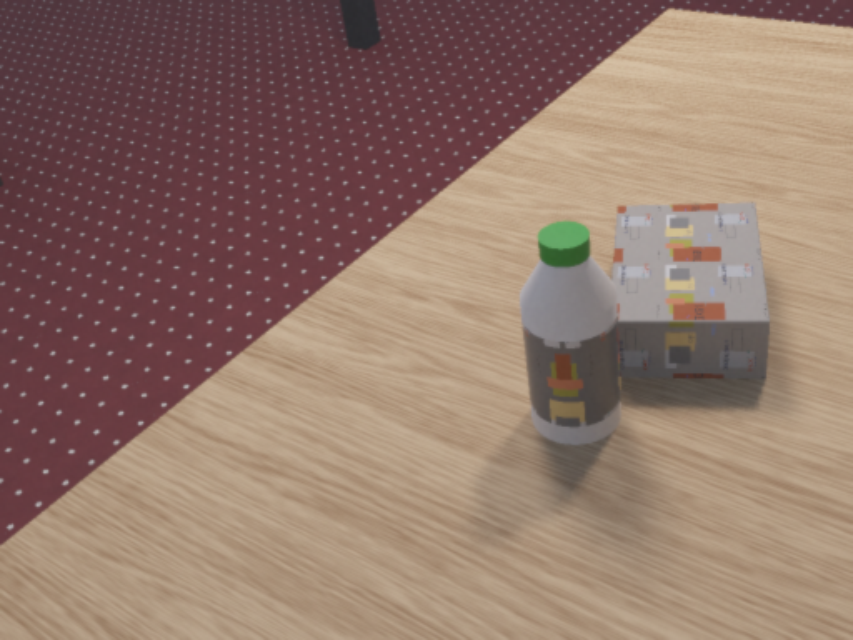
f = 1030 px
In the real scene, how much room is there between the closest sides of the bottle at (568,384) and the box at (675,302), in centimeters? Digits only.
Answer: 1.3
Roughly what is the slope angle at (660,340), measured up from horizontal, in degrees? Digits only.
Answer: 90
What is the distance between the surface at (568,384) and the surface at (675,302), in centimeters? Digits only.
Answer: 10.8
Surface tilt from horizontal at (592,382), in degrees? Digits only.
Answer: 90
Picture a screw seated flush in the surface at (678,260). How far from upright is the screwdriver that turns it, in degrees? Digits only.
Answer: 0
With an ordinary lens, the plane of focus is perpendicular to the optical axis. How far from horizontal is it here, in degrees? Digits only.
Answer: 54
